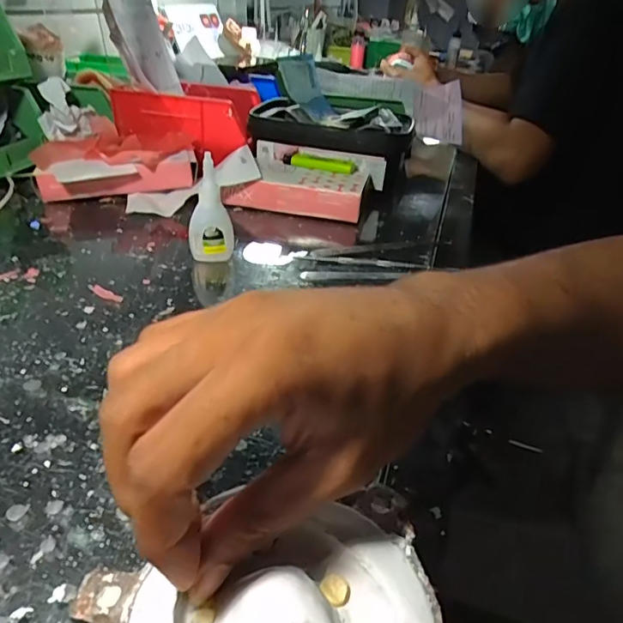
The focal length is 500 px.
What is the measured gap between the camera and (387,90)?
0.706 meters

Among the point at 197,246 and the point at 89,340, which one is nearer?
the point at 89,340

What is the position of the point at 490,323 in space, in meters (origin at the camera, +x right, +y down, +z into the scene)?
(0.071, 0.005, 0.198)

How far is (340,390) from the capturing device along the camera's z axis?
0.151 meters

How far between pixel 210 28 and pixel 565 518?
4.422ft

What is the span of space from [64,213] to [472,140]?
0.572 metres

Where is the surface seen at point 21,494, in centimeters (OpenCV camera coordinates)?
(-12.9, 8.1, 22.1)

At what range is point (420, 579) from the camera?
172 millimetres

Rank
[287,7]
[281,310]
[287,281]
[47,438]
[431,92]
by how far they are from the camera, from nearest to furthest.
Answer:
[281,310]
[47,438]
[287,281]
[431,92]
[287,7]

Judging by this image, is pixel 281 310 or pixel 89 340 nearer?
pixel 281 310

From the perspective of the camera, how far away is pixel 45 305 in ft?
1.147

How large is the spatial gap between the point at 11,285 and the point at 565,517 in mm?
1213

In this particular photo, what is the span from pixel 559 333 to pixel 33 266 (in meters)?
0.372

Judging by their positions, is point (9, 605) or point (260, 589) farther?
point (9, 605)

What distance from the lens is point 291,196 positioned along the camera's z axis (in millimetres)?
505

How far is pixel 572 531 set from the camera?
3.641ft

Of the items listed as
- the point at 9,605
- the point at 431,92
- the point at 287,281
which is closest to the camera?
the point at 9,605

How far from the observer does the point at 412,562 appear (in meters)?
0.176

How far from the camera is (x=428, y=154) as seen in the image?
77.3 centimetres

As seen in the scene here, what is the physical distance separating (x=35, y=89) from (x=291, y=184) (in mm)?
320

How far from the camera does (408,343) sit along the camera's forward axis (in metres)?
0.171

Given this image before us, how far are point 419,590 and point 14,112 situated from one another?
61.9 centimetres

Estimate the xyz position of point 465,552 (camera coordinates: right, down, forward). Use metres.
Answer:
(0.334, 0.522, 1.080)
